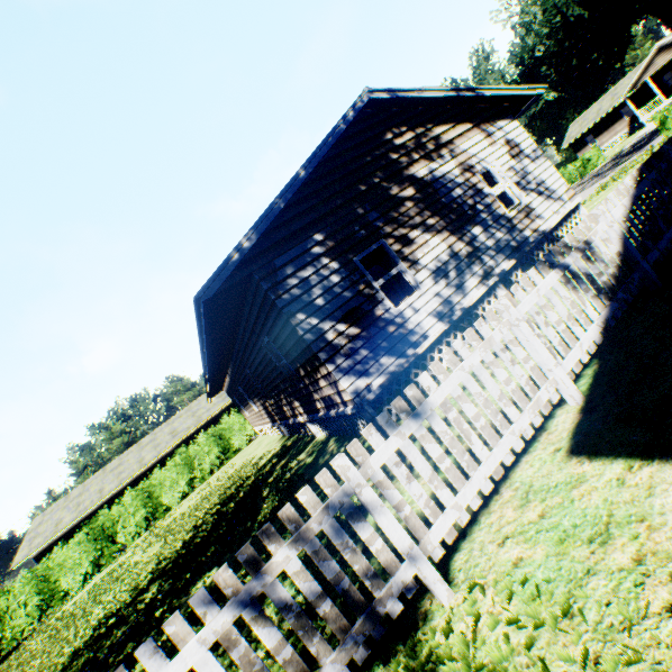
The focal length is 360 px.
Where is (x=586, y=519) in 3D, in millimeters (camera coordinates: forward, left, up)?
(2669, -1864, -1367)

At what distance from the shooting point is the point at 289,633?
3.90 m

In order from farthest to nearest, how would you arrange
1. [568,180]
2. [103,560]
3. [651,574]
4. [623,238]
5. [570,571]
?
1. [568,180]
2. [103,560]
3. [623,238]
4. [570,571]
5. [651,574]

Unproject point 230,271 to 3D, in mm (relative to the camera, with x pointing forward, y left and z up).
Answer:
(6625, 1933, 1195)

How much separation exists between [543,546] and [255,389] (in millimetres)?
13627

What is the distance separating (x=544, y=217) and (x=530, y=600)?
10.9 m

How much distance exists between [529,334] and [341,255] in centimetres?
496

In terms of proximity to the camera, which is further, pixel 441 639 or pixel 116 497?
pixel 116 497

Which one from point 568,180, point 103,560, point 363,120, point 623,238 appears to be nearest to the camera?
point 623,238

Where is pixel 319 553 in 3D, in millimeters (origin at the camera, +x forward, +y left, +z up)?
(2782, 126, -1671)

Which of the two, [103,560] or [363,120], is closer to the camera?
[363,120]

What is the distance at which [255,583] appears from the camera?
8.42 ft

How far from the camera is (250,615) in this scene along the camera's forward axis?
255 centimetres

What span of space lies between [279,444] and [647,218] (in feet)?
47.8

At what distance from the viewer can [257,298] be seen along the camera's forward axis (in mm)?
7977

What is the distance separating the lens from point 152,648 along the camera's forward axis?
2.34 meters

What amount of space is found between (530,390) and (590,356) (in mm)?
1409

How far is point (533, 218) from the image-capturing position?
10.4m

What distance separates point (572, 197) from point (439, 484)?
11905 millimetres

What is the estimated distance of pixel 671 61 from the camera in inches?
1652

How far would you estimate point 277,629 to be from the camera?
257 cm

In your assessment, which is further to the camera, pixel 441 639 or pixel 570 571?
pixel 441 639

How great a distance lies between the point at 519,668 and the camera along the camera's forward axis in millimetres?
2159
